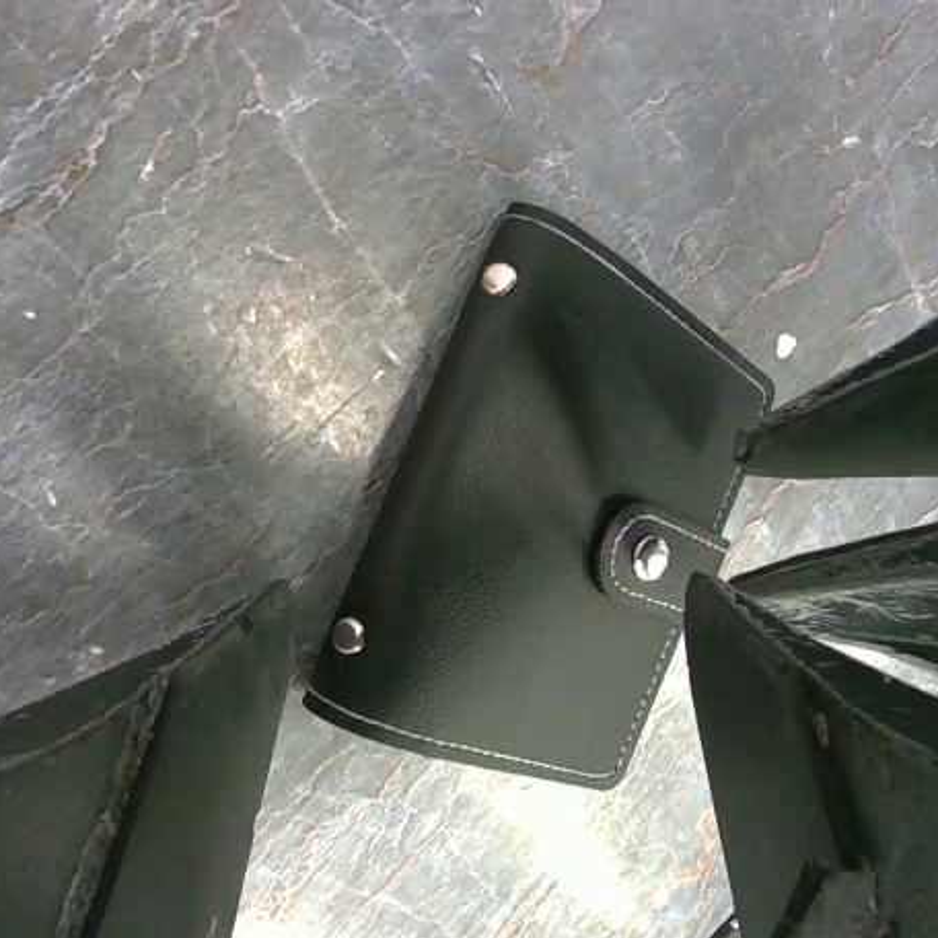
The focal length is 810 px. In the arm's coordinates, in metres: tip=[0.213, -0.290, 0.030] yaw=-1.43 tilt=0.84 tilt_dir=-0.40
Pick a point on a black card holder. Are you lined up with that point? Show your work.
Black card holder: pixel (509, 638)
Where the gripper would land, going straight down: (462, 590)
Offset right in the picture ≈ 0.011 m
Offset up in the picture ≈ -0.013 m
Picture right, in the arm's axes = (cos(yaw), sin(yaw)) = (cos(-1.43), sin(-1.43)) = (0.140, -0.990)
Picture up, in the arm's axes = (-sin(yaw), cos(yaw)) = (0.990, 0.140)
Move = offset right × picture right + offset up × picture up = 0.011 × (0.140, -0.990) + (-0.013) × (0.990, 0.140) = (-0.011, -0.013) m
Target = tip + move = (0.213, -0.290) + (-0.011, -0.013) = (0.202, -0.303) m
Distance to move = √((-0.011)² + (-0.013)²) = 0.017 m
Lined up (within 0.02 m)? 0.017 < 0.02, so yes
